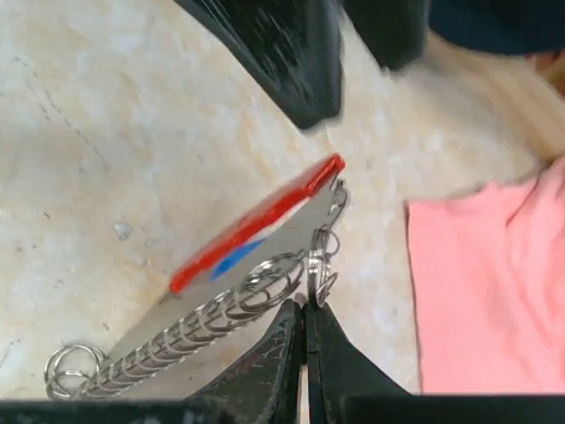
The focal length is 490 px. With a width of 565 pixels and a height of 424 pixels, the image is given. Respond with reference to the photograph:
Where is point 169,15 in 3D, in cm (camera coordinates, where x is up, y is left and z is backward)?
(11.6, 6.6, -30.2)

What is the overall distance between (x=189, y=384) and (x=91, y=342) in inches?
2.00

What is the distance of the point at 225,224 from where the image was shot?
0.277 meters

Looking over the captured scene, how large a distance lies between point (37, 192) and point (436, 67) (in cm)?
32.4

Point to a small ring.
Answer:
[323, 269]

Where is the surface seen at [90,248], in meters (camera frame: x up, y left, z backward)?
(-0.018, 0.092, -0.239)

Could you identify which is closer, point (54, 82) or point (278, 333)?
point (278, 333)

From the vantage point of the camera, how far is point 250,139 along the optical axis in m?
0.303

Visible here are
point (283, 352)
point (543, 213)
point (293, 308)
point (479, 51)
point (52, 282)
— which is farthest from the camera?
point (543, 213)

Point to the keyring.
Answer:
(275, 280)

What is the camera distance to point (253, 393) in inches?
3.06

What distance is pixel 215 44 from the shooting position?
1.023 ft

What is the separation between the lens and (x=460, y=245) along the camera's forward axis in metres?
0.351

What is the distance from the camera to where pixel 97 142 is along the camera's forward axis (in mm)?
258

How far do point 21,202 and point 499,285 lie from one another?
314 mm

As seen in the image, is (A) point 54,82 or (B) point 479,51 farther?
(B) point 479,51

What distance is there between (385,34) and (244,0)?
0.168 feet

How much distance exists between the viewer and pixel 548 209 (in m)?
0.391

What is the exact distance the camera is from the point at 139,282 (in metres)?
0.245
